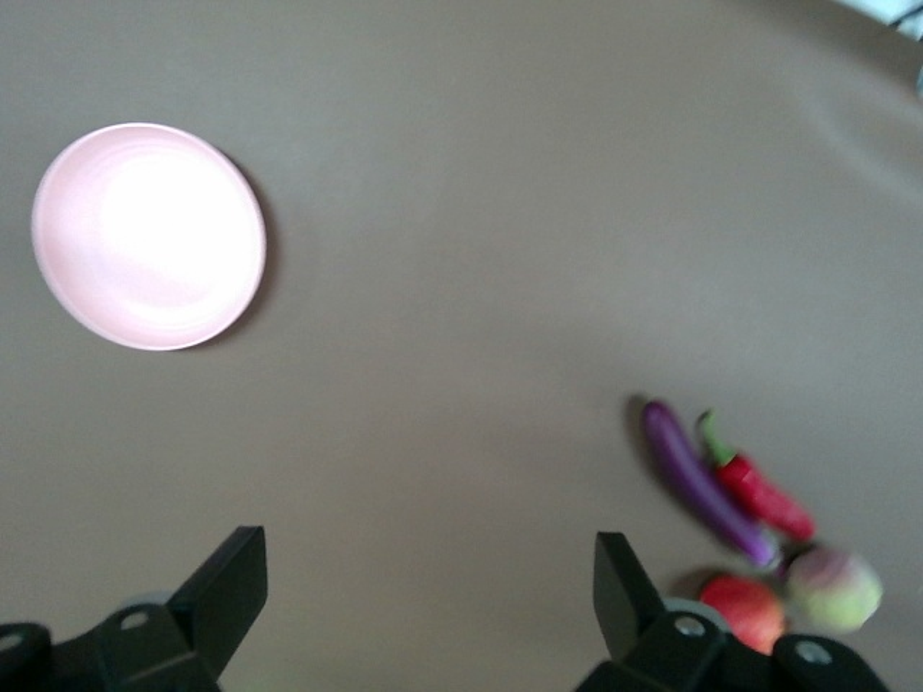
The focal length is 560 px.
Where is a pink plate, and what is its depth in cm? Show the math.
Position in the image: (149, 237)
Edge pixels: (32, 237), (264, 237)
Apparent span = 264 - 32 = 232 px
Physical span ≈ 19.8 cm
Depth = focal length * physical span / apparent span = 560 * 19.8 / 232 = 47.8 cm
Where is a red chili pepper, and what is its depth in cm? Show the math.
Position in the image: (739, 475)
Edge pixels: (701, 433), (803, 539)
Apparent span = sqrt((803 - 701)^2 + (539 - 433)^2) = 147 px
Physical span ≈ 15.2 cm
Depth = focal length * physical span / apparent span = 560 * 15.2 / 147 = 57.9 cm
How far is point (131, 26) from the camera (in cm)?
47.9
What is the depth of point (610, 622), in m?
0.13
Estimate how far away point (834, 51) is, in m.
0.51
